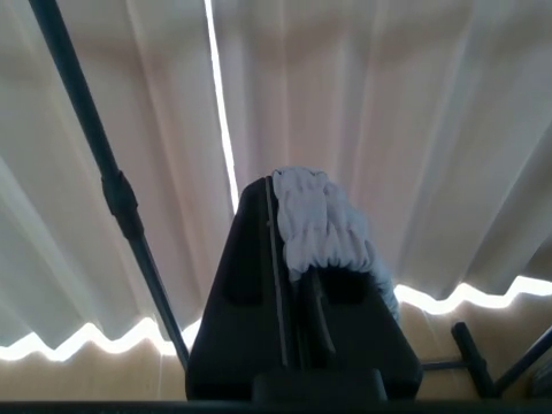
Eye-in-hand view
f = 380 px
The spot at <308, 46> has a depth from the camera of 0.648 m.
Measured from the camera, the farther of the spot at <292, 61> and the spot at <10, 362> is the spot at <10, 362>.
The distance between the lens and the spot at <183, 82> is 0.663 m.
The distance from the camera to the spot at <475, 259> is 1.120 m.
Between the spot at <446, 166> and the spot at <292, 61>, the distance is 0.443 m.
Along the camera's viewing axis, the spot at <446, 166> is 0.870 m out.
